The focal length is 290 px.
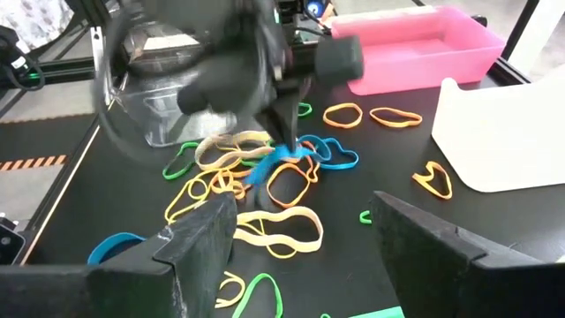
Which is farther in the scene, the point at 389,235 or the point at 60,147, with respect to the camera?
the point at 60,147

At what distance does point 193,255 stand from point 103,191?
40.6 centimetres

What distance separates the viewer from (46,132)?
2.085 metres

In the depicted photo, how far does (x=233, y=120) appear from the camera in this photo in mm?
468

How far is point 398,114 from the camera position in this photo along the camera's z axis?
456 millimetres

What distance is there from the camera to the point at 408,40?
0.604 meters

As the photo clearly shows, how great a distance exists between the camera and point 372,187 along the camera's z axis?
362 millimetres

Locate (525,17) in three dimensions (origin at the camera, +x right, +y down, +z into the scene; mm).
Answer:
(1267, -723, 1472)

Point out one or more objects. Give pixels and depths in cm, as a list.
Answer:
- mat (275, 166): 40.0 cm

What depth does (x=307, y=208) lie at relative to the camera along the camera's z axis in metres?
0.350

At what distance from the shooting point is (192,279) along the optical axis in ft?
0.215

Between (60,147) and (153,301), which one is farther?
(60,147)

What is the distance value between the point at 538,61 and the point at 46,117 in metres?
3.707

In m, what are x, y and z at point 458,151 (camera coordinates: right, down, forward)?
(0.219, -0.007, 0.352)

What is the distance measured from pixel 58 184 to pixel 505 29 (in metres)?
3.146

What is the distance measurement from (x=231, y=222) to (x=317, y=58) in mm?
178

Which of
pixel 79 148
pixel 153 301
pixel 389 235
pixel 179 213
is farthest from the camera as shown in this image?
pixel 79 148

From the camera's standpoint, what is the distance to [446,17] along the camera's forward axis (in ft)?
1.893
